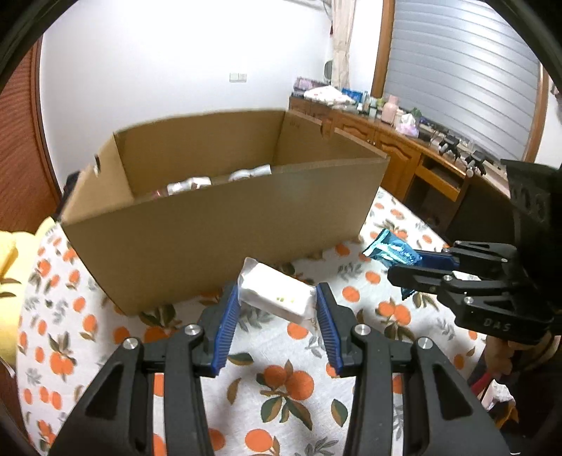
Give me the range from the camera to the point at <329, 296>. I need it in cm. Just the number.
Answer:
10.4
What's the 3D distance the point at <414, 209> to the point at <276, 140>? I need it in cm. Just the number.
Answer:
139.4
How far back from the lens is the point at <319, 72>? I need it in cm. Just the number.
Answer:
187.7
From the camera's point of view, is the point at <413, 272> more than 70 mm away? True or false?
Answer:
true
